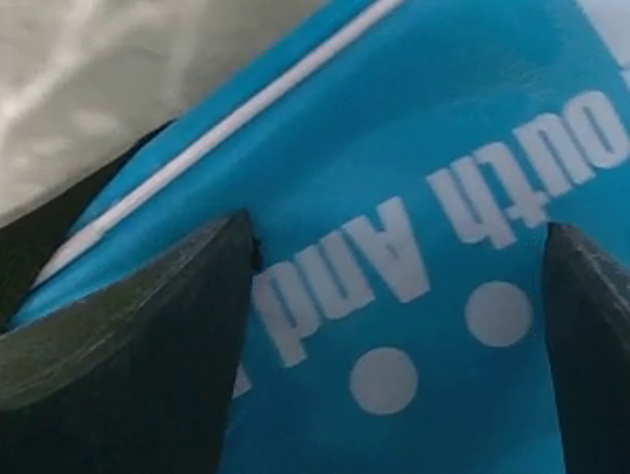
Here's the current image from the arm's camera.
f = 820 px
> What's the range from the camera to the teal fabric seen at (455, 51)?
15.4 cm
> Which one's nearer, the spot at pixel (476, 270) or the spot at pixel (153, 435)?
the spot at pixel (153, 435)
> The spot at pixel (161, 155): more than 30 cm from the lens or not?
no
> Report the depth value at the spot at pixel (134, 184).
15.4 cm
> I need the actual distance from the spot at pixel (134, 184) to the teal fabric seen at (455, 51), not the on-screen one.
6.5 cm
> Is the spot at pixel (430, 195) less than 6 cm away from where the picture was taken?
no
